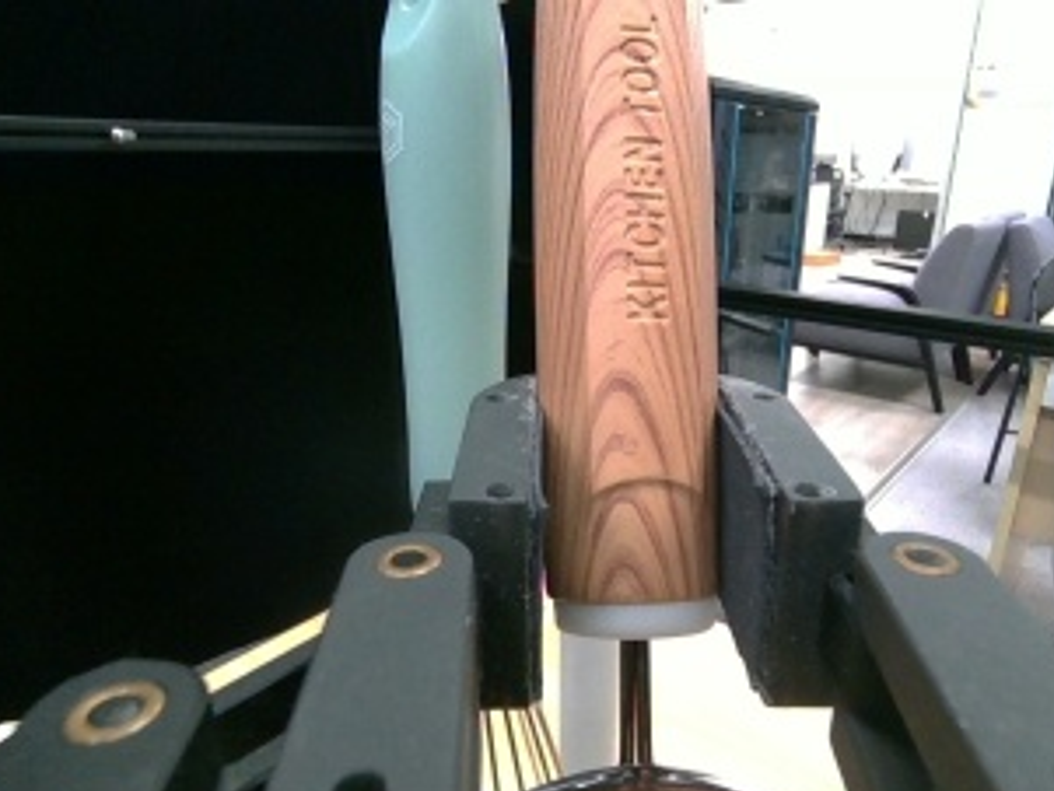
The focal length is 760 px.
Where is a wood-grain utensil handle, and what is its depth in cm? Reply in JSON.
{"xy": [628, 299], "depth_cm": 9.5}
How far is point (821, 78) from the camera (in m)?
4.59
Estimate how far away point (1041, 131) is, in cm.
406.6
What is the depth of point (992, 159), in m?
4.22
